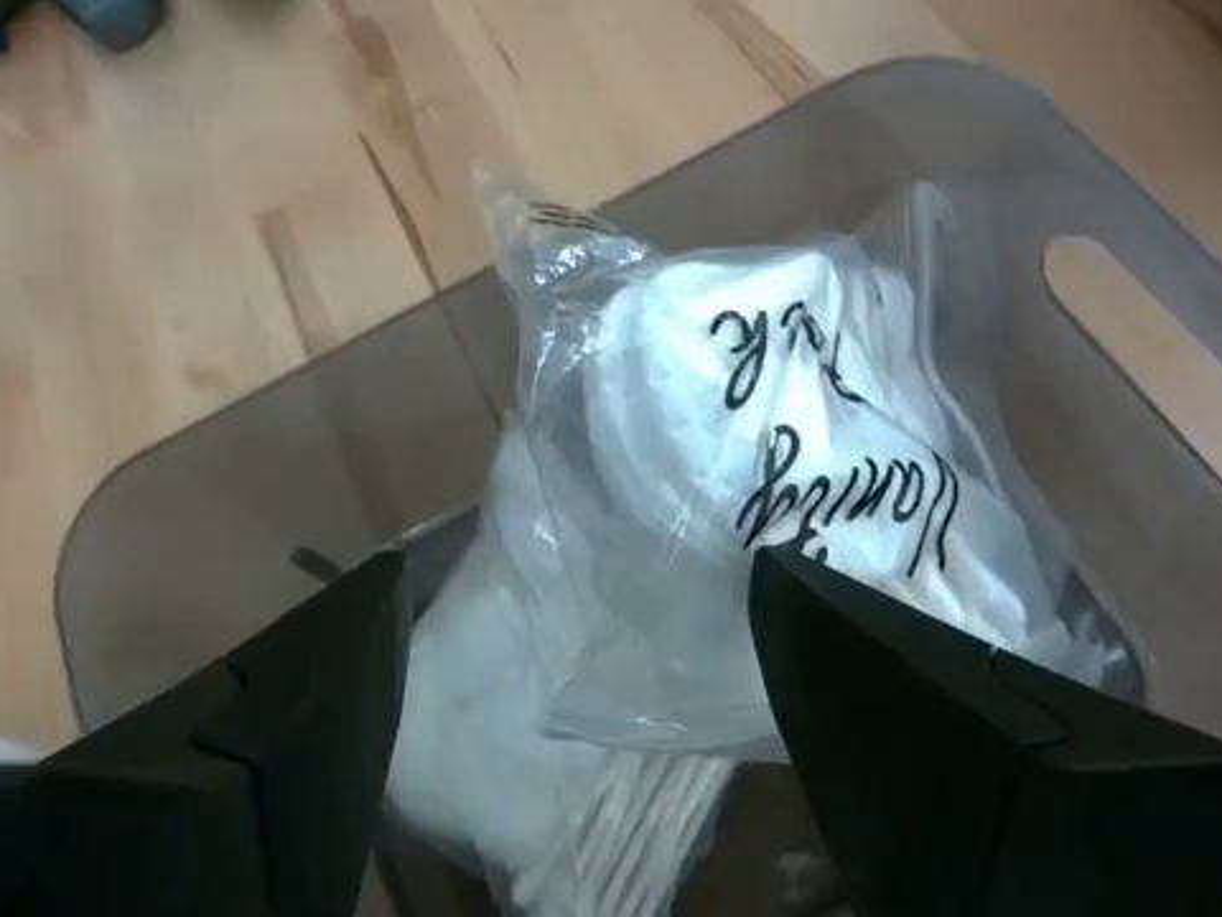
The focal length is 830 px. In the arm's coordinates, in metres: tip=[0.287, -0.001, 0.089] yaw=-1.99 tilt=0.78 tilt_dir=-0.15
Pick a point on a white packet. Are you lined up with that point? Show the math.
White packet: at (780, 485)
Where the gripper would land, going straight down: (627, 633)
Error right in the image ≈ 0.026 m
Error up in the image ≈ 0.021 m
Image right, in the arm's axes = (cos(yaw), sin(yaw)) = (cos(-1.99), sin(-1.99)) = (-0.407, -0.913)
Image up, in the arm's axes = (-sin(yaw), cos(yaw)) = (0.913, -0.407)
Move = error right × image right + error up × image up = 0.026 × (-0.407, -0.913) + 0.021 × (0.913, -0.407) = (0.009, -0.032) m
Target = tip + move = (0.287, -0.001) + (0.009, -0.032) = (0.296, -0.033) m
Length of the move = √(0.009² + (-0.032)²) = 0.033 m
Lined up (within 0.02 m)? 0.033 ≥ 0.02, so no
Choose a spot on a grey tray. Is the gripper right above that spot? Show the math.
Grey tray: at (1034, 154)
Where the gripper would land, going straight down: (627, 633)
Error right in the image ≈ 0.075 m
Error up in the image ≈ 0.079 m
Image right, in the arm's axes = (cos(yaw), sin(yaw)) = (cos(-1.99), sin(-1.99)) = (-0.407, -0.913)
Image up, in the arm's axes = (-sin(yaw), cos(yaw)) = (0.913, -0.407)
Move = error right × image right + error up × image up = 0.075 × (-0.407, -0.913) + 0.079 × (0.913, -0.407) = (0.042, -0.101) m
Target = tip + move = (0.287, -0.001) + (0.042, -0.101) = (0.329, -0.102) m
Length of the move = √(0.042² + (-0.101)²) = 0.109 m
Lined up (within 0.02 m)? 0.109 ≥ 0.02, so no
